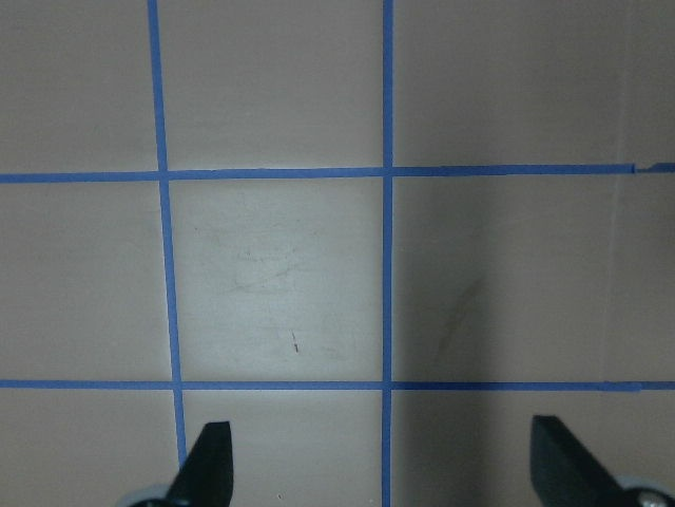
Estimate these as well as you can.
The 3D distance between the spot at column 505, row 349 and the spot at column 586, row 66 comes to 305 millimeters.
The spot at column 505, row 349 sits 541 millimeters from the camera.
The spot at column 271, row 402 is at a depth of 561 millimeters.
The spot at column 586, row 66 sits 489 millimeters from the camera.
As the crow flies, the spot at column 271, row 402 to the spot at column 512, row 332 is 281 millimeters.
